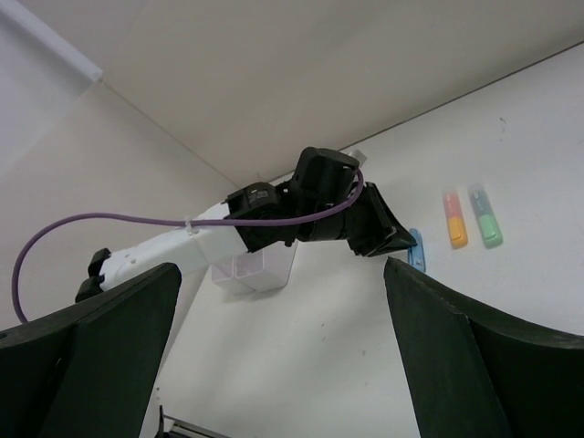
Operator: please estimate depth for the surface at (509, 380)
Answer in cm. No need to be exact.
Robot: Approximately 6 centimetres.
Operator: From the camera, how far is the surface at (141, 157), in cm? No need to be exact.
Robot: Approximately 107 centimetres.
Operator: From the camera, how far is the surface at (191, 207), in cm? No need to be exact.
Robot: Approximately 115 centimetres.
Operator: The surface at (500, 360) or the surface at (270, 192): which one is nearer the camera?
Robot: The surface at (500, 360).
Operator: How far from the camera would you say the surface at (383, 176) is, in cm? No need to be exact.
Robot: Approximately 76 centimetres.
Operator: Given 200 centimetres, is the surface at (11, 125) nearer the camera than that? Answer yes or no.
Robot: Yes.
